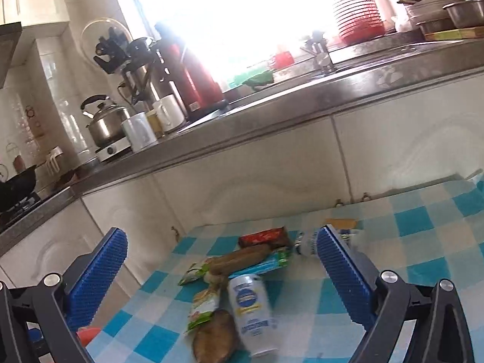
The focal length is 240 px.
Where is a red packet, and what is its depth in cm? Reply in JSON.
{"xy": [262, 237], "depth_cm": 33.3}
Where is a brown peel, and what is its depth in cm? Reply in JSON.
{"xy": [217, 339], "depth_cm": 20.5}
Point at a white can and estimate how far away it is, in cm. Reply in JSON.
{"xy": [253, 314], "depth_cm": 20.2}
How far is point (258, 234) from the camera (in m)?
0.340
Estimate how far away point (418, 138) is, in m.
0.288
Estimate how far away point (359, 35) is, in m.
0.618
